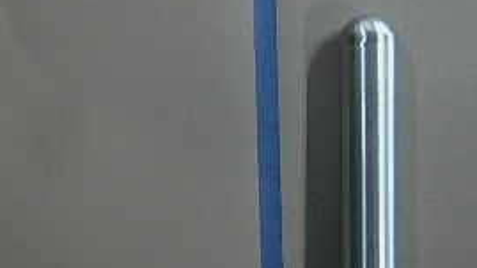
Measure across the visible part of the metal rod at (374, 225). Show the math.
Actual size ≈ 2.1 cm
Opposite edges: (344, 225), (394, 225)
Size in pixels = 394 − 344 = 50 px
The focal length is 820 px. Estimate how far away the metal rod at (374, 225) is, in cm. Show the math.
Depth = focal length × actual size / size in pixels = 820 × 2.1 / 50 = 34.4 cm
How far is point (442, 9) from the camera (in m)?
0.359
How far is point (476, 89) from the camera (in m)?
0.360
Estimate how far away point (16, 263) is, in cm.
36.0
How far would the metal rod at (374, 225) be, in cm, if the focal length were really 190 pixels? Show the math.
Depth = focal length × actual size / size in pixels = 190 × 2.1 / 50 = 8.0 cm
